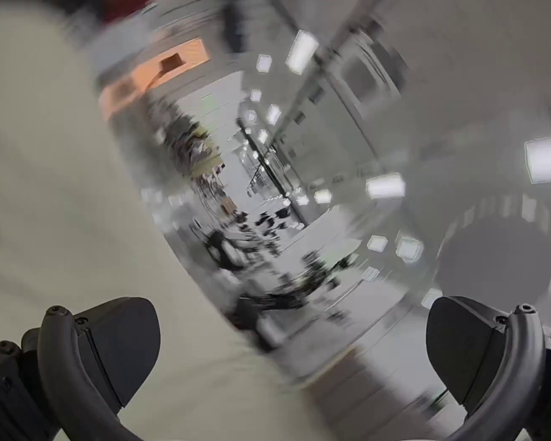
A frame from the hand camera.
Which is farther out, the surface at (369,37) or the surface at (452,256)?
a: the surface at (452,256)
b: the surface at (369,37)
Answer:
b
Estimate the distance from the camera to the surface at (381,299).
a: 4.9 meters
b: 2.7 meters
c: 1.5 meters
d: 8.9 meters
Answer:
b
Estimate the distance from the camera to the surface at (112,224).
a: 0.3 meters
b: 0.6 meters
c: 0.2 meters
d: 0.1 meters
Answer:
b
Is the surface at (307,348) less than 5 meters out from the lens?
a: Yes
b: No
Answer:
a
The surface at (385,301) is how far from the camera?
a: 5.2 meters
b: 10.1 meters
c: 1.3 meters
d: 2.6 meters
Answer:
d
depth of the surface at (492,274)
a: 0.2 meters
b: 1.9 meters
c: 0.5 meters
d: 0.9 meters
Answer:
d
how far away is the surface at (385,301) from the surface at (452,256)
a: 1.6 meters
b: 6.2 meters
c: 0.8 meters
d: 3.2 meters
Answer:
a
